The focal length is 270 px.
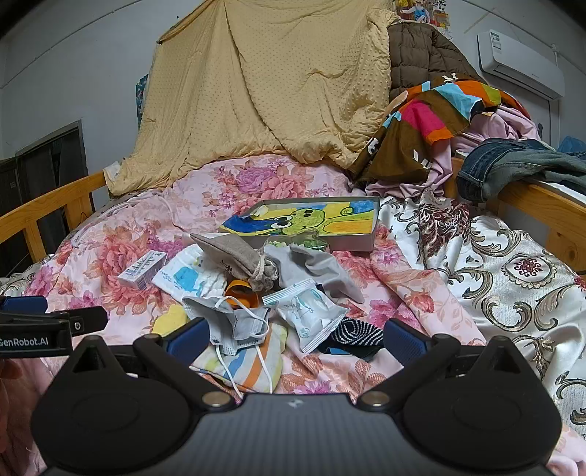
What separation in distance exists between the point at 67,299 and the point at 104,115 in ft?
4.930

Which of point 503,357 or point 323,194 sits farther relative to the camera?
point 323,194

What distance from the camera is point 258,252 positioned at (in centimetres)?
42.4

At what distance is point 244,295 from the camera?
15.61 inches

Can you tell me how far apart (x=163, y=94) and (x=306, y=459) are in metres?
1.509

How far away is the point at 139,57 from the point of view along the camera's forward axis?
106.8 cm

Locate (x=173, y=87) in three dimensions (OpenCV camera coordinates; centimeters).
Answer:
(-62.3, -84.3, 108.0)

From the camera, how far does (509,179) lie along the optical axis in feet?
1.159

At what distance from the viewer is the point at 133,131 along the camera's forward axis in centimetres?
126.2

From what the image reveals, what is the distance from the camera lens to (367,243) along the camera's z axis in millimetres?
502

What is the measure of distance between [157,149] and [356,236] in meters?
1.028

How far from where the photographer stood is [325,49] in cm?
99.9

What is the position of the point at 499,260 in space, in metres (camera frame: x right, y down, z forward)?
(0.301, 0.010, 0.322)

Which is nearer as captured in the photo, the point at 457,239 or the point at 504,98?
the point at 457,239

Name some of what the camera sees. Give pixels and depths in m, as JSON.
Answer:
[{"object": "grey mask", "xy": [234, 318], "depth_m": 0.281}, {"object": "dark striped sock", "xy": [361, 333], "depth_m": 0.321}, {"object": "packet", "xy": [311, 314], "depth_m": 0.307}]

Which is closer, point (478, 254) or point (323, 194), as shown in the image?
point (478, 254)

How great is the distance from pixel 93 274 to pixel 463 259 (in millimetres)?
663

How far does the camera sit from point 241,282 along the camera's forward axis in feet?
1.281
